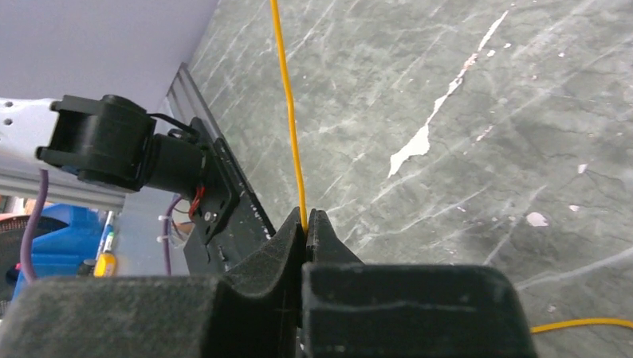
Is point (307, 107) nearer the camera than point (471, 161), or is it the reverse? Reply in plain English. Of point (307, 107) and point (471, 161), the lower depth value goes to point (471, 161).
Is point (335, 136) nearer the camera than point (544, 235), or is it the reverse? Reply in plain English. Of point (335, 136) and point (544, 235), the lower depth value goes to point (544, 235).
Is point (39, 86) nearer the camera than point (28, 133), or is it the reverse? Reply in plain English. Of point (39, 86) and point (28, 133), the lower depth value goes to point (28, 133).
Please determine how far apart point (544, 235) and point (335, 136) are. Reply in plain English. In the real scene, point (544, 235) and point (335, 136) are separated by 16.1 cm, point to point.
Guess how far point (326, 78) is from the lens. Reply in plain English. In camera coordinates, point (326, 78) has a depth of 30.0 cm.
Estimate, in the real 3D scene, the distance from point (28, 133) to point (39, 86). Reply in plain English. Point (39, 86) lies at a distance from point (28, 133) of about 32.1 cm.
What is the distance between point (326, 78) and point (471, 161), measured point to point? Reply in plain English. The distance from point (326, 78) to point (471, 161) is 15.8 cm.
